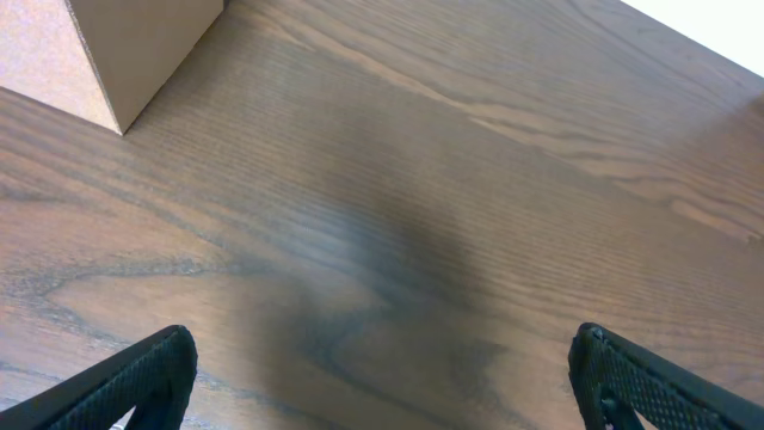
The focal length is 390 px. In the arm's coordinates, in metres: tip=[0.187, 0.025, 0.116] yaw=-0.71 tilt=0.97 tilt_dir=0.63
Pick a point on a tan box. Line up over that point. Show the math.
Tan box: pixel (93, 51)
Spot straight below the gripper: (300, 392)
Error right in the picture ≈ -0.121 m
Error up in the picture ≈ 0.136 m
Picture right, in the arm's axes = (cos(yaw), sin(yaw)) = (cos(-0.71), sin(-0.71)) = (0.758, -0.652)
Picture up, in the arm's axes = (-sin(yaw), cos(yaw)) = (0.652, 0.758)
Move = error right × picture right + error up × picture up = -0.121 × (0.758, -0.652) + 0.136 × (0.652, 0.758) = (-0.003, 0.182) m
Goal = tip + move = (0.187, 0.025) + (-0.003, 0.182) = (0.184, 0.207) m
Length of the move = √((-0.003)² + 0.182²) = 0.182 m
Lined up before moving (within 0.02 m)? 0.182 ≥ 0.02, so no
